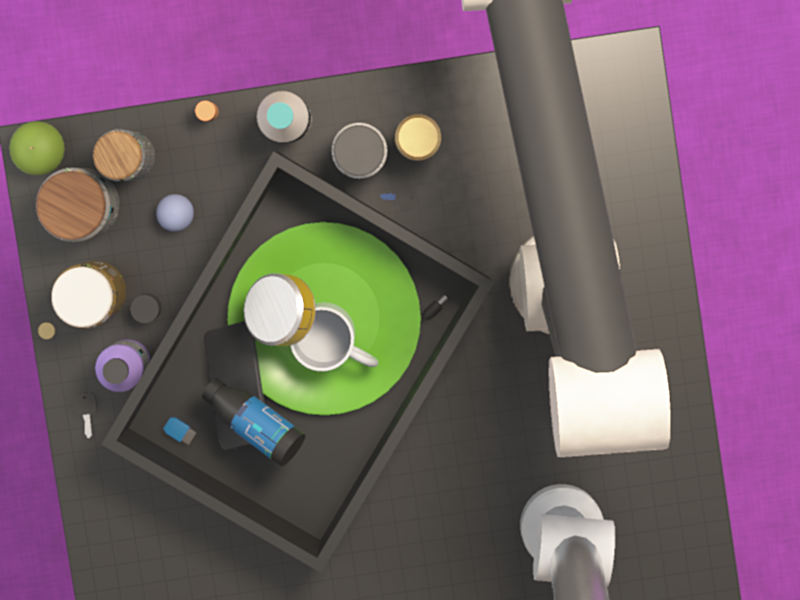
From where this photo was taken, how far away is the jar seen at (88, 294)?
A: 2.38m
B: 1.42m
=> A
I'd like the distance from the camera to the cylinder seen at (206, 111).
A: 2.43m
B: 1.14m
=> A
I need the actual distance from the jar seen at (88, 294) to the bottle seen at (284, 117), not the on-screen one.
A: 1.22m
B: 0.32m
C: 0.16m
D: 0.62m
=> B
Could you work out the distance between the cylinder seen at (206, 111) and the spot at pixel (565, 195)?
A: 0.59m
B: 0.35m
=> A
So how far away from us is the spot at pixel (214, 522) in this picture?
A: 0.84m
B: 2.51m
C: 1.45m
=> B
Distance of the bottle seen at (284, 117) from the lens?
A: 2.31m
B: 4.76m
=> A
